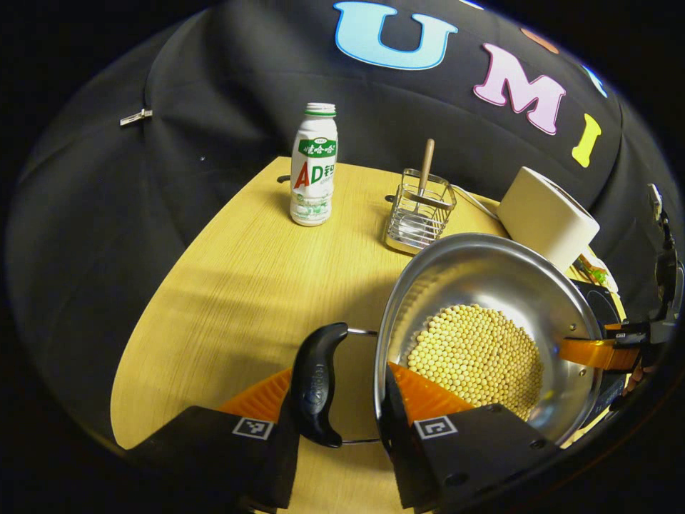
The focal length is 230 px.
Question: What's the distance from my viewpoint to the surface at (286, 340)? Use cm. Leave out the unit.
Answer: 20.1

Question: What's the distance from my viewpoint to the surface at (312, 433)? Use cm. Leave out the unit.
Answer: 7.3

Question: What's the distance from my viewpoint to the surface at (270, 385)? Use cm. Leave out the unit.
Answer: 9.8

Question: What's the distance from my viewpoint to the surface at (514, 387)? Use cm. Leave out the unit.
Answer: 14.4

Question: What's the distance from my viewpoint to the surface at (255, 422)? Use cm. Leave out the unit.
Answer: 6.1

